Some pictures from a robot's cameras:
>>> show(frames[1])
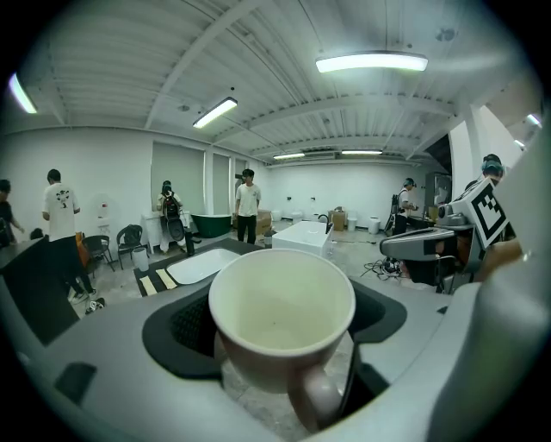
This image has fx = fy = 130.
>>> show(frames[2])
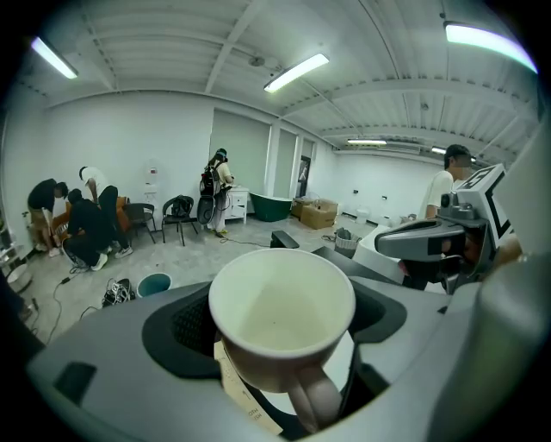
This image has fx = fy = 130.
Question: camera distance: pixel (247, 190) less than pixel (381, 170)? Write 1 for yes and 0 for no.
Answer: 1

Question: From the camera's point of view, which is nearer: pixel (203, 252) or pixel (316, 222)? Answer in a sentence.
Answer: Comparing pixel (203, 252) with pixel (316, 222), the nearer to the camera is pixel (203, 252).

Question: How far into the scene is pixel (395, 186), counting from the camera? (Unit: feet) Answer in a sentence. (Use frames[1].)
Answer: As far as I can tell, pixel (395, 186) is 11.0ft from the camera.

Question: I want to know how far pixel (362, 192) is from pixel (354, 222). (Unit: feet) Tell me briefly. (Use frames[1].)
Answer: Straight-line distance, pixel (362, 192) to pixel (354, 222): 3.6ft.

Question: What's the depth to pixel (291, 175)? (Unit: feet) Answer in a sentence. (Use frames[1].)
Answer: The range from the camera to pixel (291, 175) is 17.0ft.

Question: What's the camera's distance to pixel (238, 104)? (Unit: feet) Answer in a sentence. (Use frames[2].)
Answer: Looking through the camera, pixel (238, 104) is about 7.0ft away.

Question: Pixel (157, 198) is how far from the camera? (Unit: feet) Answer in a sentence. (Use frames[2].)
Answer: Pixel (157, 198) appears at a camera distance of 5.5ft.

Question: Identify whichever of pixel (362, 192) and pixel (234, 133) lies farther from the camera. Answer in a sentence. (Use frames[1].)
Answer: Of pixel (362, 192) and pixel (234, 133), the camera is farther from pixel (362, 192).

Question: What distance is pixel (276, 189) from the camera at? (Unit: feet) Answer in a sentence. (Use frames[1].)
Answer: In camera coordinates, pixel (276, 189) has a depth of 18.4ft.

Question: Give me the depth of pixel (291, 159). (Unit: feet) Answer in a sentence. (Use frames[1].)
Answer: Along the camera's viewing axis, pixel (291, 159) is 16.2ft out.

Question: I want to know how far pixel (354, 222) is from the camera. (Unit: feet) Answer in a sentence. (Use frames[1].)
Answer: The z-distance from the camera to pixel (354, 222) is 12.7ft.

